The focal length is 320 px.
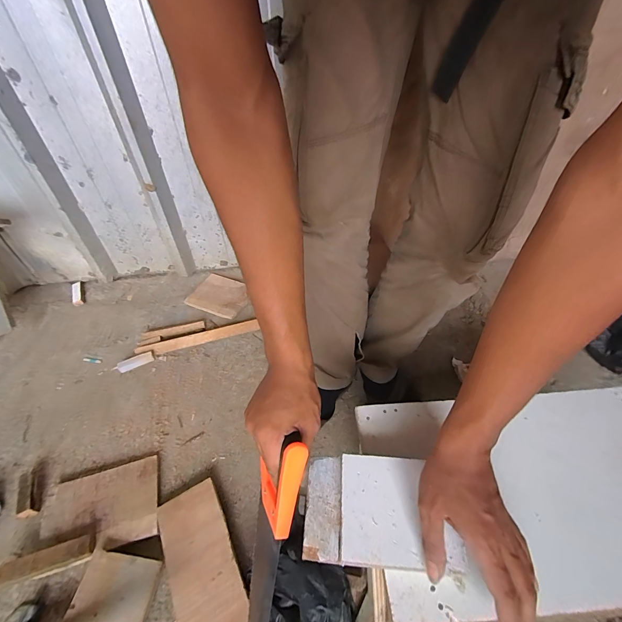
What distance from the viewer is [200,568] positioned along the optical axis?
517 millimetres

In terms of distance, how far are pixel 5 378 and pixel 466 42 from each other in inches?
44.55

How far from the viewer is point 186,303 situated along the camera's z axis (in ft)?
3.18

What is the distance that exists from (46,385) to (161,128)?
689 millimetres

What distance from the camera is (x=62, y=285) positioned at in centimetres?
101.1

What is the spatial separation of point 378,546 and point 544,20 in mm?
518

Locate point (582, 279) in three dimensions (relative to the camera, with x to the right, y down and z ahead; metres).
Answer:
(0.174, -0.020, 0.204)

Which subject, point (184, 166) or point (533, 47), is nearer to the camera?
point (533, 47)

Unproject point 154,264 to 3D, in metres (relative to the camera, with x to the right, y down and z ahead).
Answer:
(-0.503, -0.150, 1.016)

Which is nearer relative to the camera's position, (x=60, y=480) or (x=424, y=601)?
(x=424, y=601)

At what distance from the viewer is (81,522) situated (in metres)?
0.57

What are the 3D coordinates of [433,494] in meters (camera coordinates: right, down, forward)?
(0.115, 0.173, 0.298)

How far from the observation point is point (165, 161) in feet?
2.65

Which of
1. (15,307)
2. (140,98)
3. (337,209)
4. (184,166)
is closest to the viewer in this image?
(337,209)

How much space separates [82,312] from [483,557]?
110.8 centimetres

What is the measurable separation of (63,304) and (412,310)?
3.375 ft

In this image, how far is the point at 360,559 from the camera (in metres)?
0.31

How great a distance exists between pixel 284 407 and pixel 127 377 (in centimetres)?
64.8

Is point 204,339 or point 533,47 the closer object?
point 533,47

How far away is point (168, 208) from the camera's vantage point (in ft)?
2.88

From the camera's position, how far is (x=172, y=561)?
52.8 centimetres

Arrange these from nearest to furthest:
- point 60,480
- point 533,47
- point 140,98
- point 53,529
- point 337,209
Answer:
point 533,47, point 337,209, point 53,529, point 60,480, point 140,98

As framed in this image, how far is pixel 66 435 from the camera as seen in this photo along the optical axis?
2.279 ft
